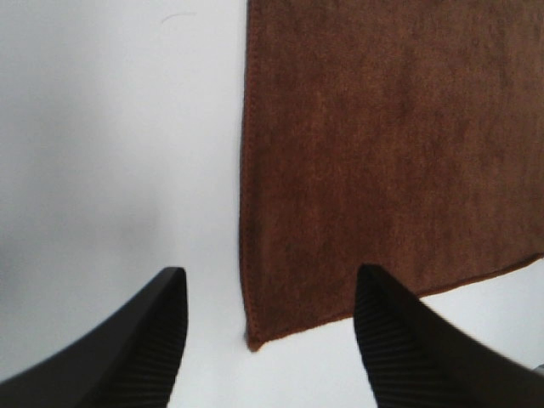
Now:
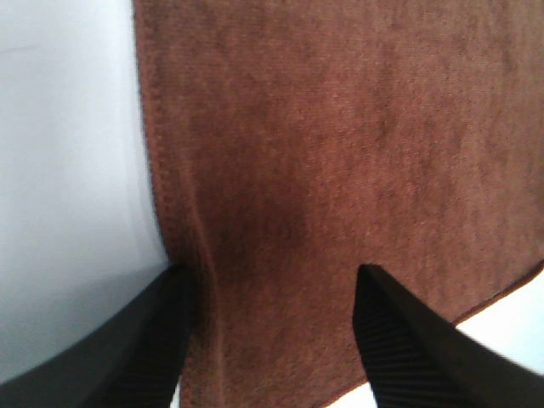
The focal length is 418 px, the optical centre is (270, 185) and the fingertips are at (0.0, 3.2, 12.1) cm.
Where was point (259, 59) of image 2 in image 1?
[320, 43]
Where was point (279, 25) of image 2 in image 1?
[334, 22]
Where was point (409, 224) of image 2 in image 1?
[421, 190]
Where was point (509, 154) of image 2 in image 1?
[505, 153]
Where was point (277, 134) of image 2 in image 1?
[328, 98]
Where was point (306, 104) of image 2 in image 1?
[349, 80]
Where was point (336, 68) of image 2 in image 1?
[371, 58]
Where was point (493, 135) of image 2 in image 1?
[491, 134]
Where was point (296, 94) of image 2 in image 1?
[342, 72]
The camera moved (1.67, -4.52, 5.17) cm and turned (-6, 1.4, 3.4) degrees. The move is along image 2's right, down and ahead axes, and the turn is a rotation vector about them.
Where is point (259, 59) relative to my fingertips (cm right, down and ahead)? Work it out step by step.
Match in image 1: (320, 43)
Lens distortion: small
Without the rotation = (320, 43) rotated by (6, -1.4, -3.4) degrees = (301, -10)
Parallax in y = -10 - 59 = -69 px
Pixels from centre = -10 - 185 = -195 px
Depth = (focal length * move down - pixels from centre * move ahead) / parallax = (418 * (-4.52) - (-195) * 5.17) / (-69) = (-1889.36 - (-1008.15)) / (-69) = -881.21 / (-69) = 12.8 cm
Right of the camera = (x - centre x) * depth / focal length = (259 - 270) * 12.8 / 418 = -0.3 cm
Down from the camera = (y - centre y) * depth / focal length = (59 - 185) * 12.8 / 418 = -3.9 cm
Offset = (right, down, depth) - fingertips = (-0.3, -3.9, 12.8) - (0.0, 3.2, 12.1) = (-0.3, -7.1, 0.7) cm
Would the fingertips close on that exact spot? no
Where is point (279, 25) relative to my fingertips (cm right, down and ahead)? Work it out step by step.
Match in image 1: (334, 22)
Lens distortion: small
Without the rotation = (334, 22) rotated by (6, -1.4, -3.4) degrees = (315, -34)
Parallax in y = -34 - 25 = -59 px
Pixels from centre = -34 - 185 = -219 px
Depth = (focal length * move down - pixels from centre * move ahead) / parallax = (418 * (-4.52) - (-219) * 5.17) / (-59) = (-1889.36 - (-1132.23)) / (-59) = -757.13 / (-59) = 12.8 cm
Right of the camera = (x - centre x) * depth / focal length = (279 - 270) * 12.8 / 418 = 0.3 cm
Down from the camera = (y - centre y) * depth / focal length = (25 - 185) * 12.8 / 418 = -4.9 cm
Offset = (right, down, depth) - fingertips = (0.3, -4.9, 12.8) - (0.0, 3.2, 12.1) = (0.3, -8.1, 0.7) cm
Would the fingertips close on that exact spot? no
